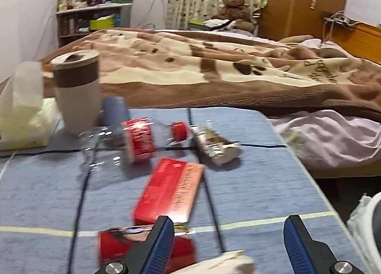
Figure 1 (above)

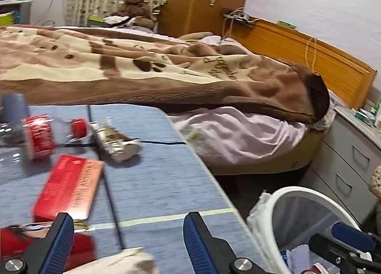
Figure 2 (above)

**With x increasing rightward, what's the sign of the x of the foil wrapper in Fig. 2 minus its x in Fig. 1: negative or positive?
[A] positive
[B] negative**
[B] negative

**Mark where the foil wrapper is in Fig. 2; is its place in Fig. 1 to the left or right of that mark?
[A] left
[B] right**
[B] right

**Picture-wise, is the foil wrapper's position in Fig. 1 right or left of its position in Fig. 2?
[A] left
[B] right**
[B] right

